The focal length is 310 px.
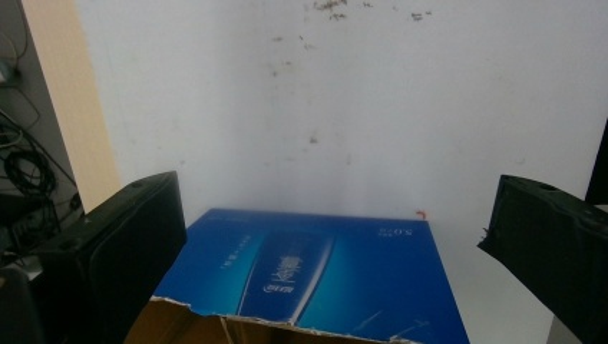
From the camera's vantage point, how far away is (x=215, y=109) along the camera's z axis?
12.93 inches

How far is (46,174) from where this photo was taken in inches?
49.47

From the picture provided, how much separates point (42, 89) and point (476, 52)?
1.445 metres

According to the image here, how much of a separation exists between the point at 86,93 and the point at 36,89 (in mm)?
1104

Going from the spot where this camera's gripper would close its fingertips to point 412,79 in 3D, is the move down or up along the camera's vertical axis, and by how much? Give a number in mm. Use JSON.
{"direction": "up", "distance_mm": 92}

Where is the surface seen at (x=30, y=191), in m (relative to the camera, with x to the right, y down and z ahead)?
(-1.142, 0.079, 1.289)

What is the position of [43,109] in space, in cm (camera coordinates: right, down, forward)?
(-99.2, -23.9, 117.5)

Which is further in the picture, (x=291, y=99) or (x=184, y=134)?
(x=184, y=134)

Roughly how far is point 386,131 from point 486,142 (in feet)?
0.303

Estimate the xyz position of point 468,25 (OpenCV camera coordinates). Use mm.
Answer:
(139, -125, 262)

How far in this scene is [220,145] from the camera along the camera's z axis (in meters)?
0.341

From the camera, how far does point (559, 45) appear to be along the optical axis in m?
0.255

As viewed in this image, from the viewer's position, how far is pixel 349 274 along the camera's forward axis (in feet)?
0.793

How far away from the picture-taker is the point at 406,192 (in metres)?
0.319

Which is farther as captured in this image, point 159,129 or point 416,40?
point 159,129

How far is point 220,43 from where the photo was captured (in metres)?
0.305

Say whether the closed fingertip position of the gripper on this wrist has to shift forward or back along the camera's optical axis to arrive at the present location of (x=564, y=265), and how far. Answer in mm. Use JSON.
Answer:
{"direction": "back", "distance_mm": 45}

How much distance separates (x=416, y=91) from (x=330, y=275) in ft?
0.597

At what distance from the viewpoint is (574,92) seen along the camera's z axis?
264 mm

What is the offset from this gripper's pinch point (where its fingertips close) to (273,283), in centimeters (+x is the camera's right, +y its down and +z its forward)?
(-3.3, 7.6, 12.0)

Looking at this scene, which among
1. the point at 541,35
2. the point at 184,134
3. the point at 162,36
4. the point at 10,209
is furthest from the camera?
the point at 10,209

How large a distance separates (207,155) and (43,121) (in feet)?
4.080

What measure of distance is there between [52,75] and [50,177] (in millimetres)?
1159

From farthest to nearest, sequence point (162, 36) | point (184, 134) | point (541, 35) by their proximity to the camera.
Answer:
point (184, 134) → point (162, 36) → point (541, 35)

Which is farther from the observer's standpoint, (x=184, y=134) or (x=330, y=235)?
(x=184, y=134)

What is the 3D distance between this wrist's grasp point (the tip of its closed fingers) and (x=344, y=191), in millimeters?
220

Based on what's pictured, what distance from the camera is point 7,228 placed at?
1166 millimetres
